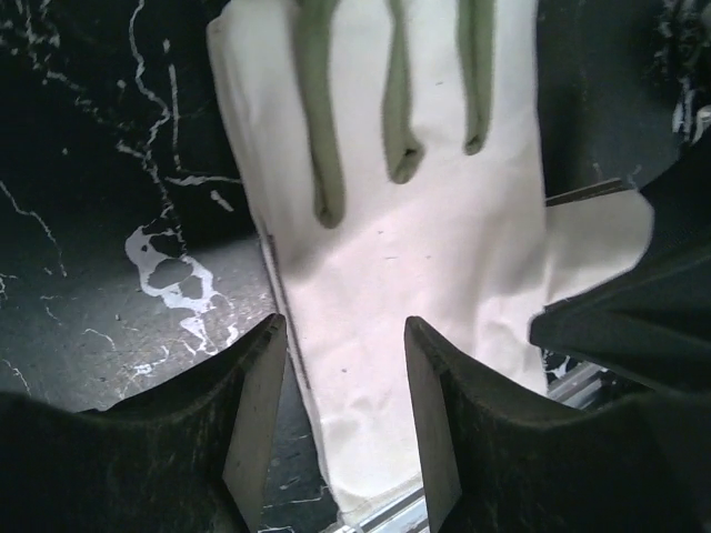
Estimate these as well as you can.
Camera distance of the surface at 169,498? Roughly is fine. 6 cm
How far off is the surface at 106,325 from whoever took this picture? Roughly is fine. 17 cm
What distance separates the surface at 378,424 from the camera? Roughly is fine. 22 cm
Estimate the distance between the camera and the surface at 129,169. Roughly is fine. 16 cm
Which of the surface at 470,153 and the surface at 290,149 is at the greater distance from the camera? the surface at 470,153
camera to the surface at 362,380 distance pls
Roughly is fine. 21 cm
